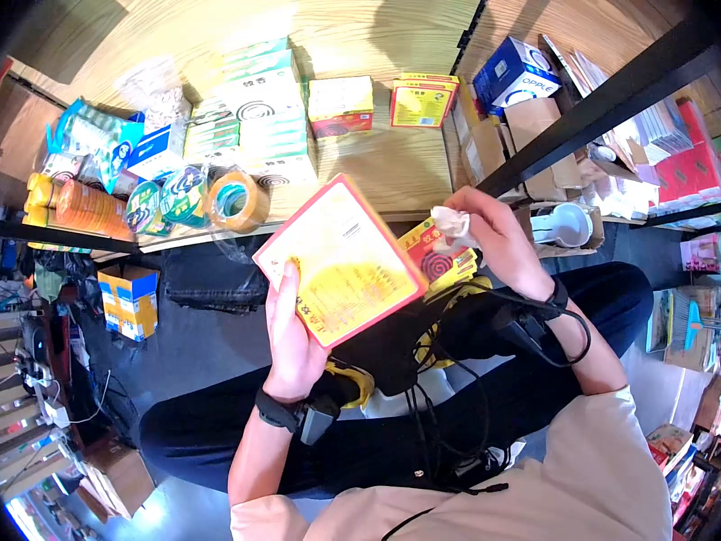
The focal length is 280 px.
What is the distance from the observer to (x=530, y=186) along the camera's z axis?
17.37 inches

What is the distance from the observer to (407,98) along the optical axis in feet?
1.747

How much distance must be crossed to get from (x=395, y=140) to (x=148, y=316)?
0.908 metres

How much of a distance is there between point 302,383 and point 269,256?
0.142 metres

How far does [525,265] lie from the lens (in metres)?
0.247

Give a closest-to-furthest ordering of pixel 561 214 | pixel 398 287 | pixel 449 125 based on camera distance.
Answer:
pixel 398 287 < pixel 561 214 < pixel 449 125

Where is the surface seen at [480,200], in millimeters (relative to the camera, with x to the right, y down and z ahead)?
(132, -78, 278)

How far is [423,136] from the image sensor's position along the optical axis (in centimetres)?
63.2

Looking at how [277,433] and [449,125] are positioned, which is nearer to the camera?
[277,433]

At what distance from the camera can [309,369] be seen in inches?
11.20

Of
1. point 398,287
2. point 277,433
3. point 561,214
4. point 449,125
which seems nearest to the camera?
point 398,287

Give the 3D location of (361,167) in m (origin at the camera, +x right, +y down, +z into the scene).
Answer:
(0.002, -0.242, 0.621)

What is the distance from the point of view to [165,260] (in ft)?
2.433

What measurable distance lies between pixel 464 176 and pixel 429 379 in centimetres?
52.3

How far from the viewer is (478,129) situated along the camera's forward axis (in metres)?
0.480

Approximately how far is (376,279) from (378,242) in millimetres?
34

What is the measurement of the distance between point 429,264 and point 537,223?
0.864 feet

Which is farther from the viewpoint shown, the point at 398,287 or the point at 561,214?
the point at 561,214

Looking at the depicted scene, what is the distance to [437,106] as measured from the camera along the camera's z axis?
54.9 centimetres

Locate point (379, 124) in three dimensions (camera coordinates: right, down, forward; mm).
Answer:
(47, -366, 625)

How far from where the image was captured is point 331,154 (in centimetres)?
62.6

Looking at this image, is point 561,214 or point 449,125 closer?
point 561,214

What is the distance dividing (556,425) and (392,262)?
34.0 cm
